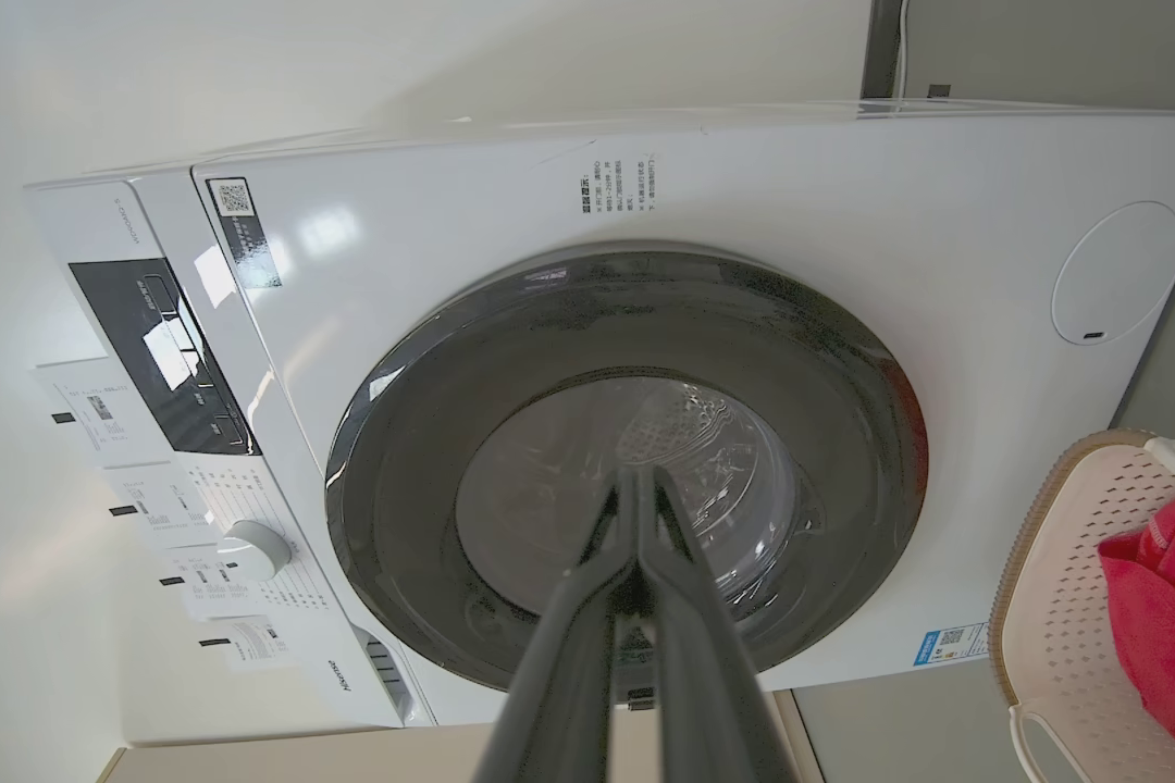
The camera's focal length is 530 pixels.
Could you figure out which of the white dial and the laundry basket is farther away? The white dial
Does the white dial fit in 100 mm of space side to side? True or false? True
